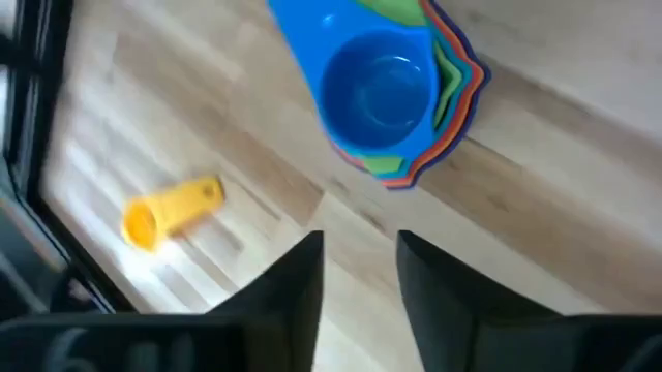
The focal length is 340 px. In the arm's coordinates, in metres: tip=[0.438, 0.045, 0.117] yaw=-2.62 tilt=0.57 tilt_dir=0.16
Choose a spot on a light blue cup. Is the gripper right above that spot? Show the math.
Light blue cup: pixel (378, 88)
Where the gripper would land: (449, 191)
Gap right in the picture ≈ -0.024 m
Gap up in the picture ≈ 0.059 m
Picture right, in the arm's axes = (cos(yaw), sin(yaw)) = (cos(-2.62), sin(-2.62)) = (-0.867, -0.498)
Picture up, in the arm's axes = (-sin(yaw), cos(yaw)) = (0.498, -0.867)
Move = gap right * picture right + gap up * picture up = -0.024 * (-0.867, -0.498) + 0.059 * (0.498, -0.867) = (0.050, -0.039) m
Target = tip + move = (0.438, 0.045) + (0.050, -0.039) = (0.488, 0.006) m
Distance to move = sqrt(0.050^2 + (-0.039)^2) = 0.063 m
Lined up (within 0.02 m)? 0.063 >= 0.02, so no
